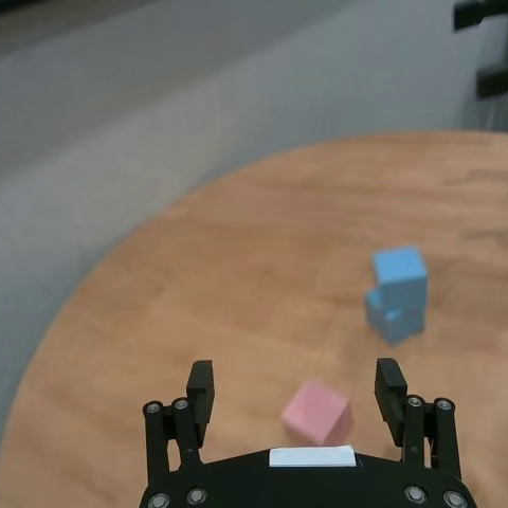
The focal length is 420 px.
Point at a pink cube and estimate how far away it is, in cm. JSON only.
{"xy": [318, 411], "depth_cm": 23.9}
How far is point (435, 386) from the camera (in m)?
0.266
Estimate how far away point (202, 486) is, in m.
0.107
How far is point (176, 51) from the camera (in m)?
0.471
